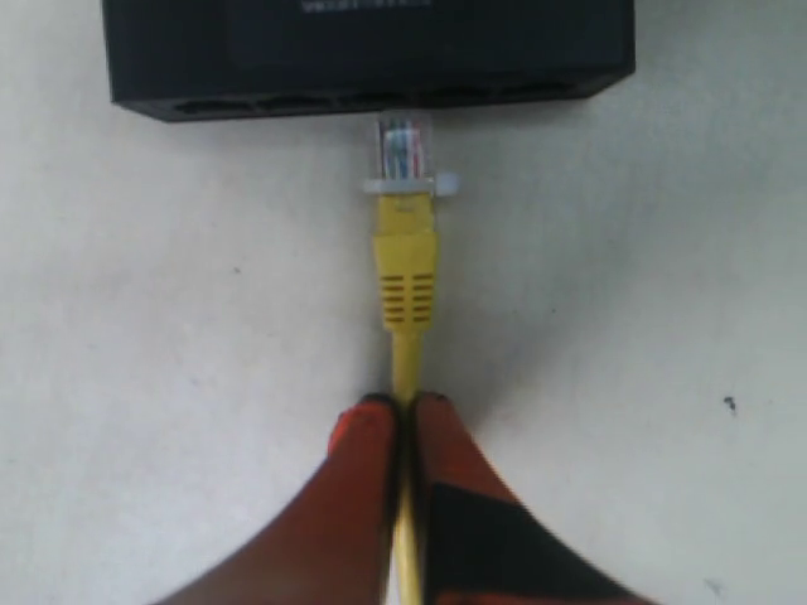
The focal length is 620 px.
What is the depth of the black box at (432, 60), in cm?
9.6
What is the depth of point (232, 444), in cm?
12.7
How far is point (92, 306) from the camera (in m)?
0.12
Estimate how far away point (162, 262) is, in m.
0.12
